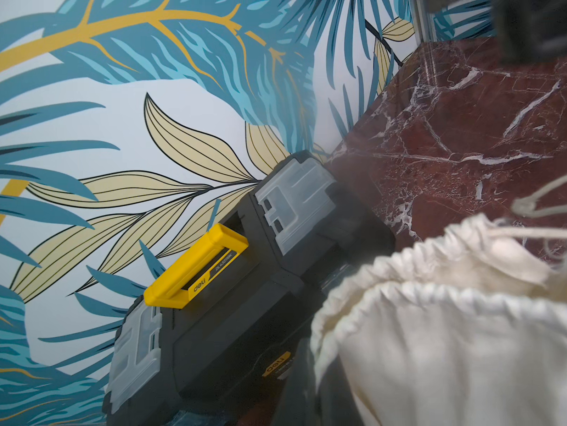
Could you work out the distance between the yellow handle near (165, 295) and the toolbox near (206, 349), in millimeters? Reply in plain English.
The real-world distance between the yellow handle near (165, 295) and the toolbox near (206, 349) is approximately 78 millimeters.
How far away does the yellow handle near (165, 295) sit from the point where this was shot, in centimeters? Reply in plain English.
The yellow handle near (165, 295) appears at a camera distance of 29 centimeters.
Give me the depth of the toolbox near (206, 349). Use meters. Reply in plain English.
The camera is separated from the toolbox near (206, 349) by 0.27 meters.
